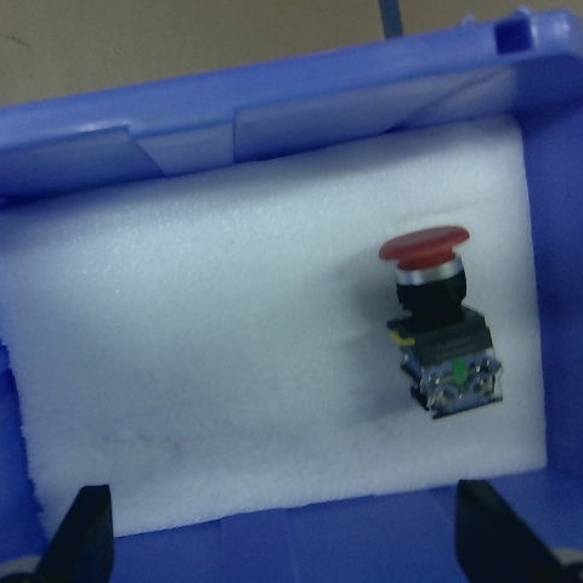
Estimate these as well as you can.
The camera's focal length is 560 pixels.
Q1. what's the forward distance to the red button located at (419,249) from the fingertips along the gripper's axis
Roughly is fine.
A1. 8cm.

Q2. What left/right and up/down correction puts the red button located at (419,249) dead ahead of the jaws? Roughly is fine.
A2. Right by 6cm, up by 7cm.

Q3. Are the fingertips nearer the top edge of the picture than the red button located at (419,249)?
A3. No.

